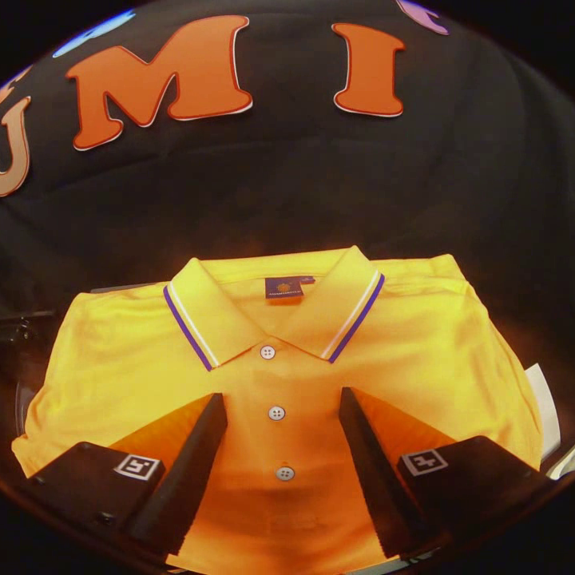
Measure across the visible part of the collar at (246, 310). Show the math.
Physical size: about 16.5 cm
Opposite edges: (174, 316), (373, 302)
Size in pixels = sqrt((373 - 174)^2 + (316 - 302)^2) = 199 px
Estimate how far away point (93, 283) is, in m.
0.730
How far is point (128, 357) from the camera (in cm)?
19.1
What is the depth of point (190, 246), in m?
0.687
